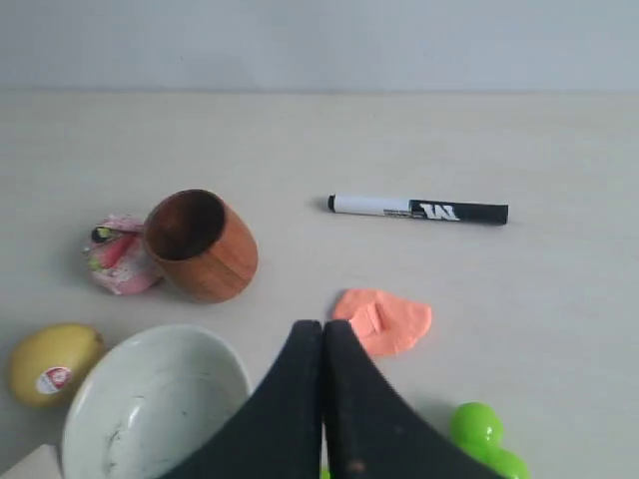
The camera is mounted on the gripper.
Along the viewing direction, how far away is the pressed dent located at 384,319? Answer: 36.6 cm
Along the viewing direction, how far away is the point at 194,300? Answer: 41.8 cm
Along the viewing direction, how far away is the point at 296,24? Answer: 44.8 cm
